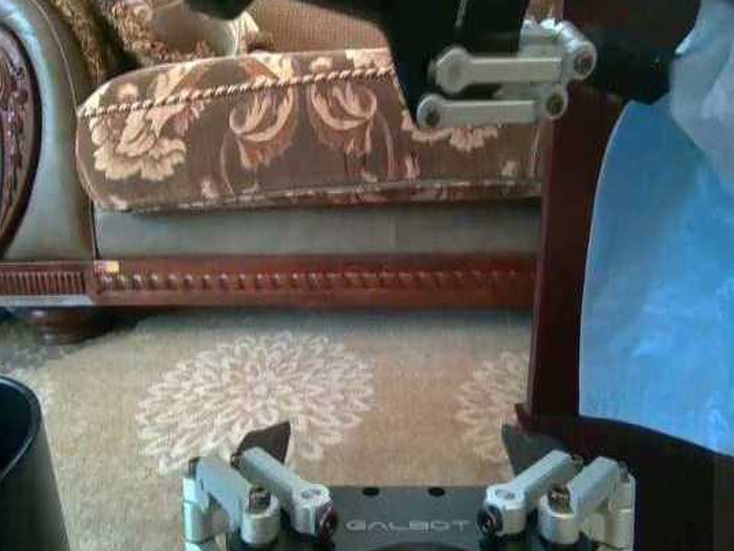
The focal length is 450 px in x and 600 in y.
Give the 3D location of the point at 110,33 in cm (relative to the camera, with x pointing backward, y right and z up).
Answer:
(-98.3, -56.4, 39.8)

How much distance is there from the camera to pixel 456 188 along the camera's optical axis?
0.848 meters

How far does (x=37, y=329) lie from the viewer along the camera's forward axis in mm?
1047

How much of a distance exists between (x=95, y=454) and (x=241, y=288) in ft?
1.201

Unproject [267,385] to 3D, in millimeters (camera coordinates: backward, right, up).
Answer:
(-875, -195, -163)

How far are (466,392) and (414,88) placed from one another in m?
0.728

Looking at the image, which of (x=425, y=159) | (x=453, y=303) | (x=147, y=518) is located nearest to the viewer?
(x=147, y=518)

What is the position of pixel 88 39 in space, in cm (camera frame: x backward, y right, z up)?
(-94.1, -58.6, 37.2)

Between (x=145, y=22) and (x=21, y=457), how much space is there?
0.889 metres

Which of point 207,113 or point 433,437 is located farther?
point 207,113

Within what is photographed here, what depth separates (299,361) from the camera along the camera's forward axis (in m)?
0.945

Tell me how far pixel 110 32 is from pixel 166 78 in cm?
23.7

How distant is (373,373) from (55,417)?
0.589m

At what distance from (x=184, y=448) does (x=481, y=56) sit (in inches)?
28.08

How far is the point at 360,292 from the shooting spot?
3.160 ft

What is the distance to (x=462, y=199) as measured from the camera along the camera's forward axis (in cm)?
86.8

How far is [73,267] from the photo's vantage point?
0.982 m

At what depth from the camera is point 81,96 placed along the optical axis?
92.7 centimetres

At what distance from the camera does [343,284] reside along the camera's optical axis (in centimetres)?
96.4

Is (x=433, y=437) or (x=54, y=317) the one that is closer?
(x=433, y=437)

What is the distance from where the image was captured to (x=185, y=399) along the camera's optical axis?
2.764ft

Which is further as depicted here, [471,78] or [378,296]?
[378,296]

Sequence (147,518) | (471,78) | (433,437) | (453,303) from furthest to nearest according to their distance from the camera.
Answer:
1. (453,303)
2. (433,437)
3. (147,518)
4. (471,78)
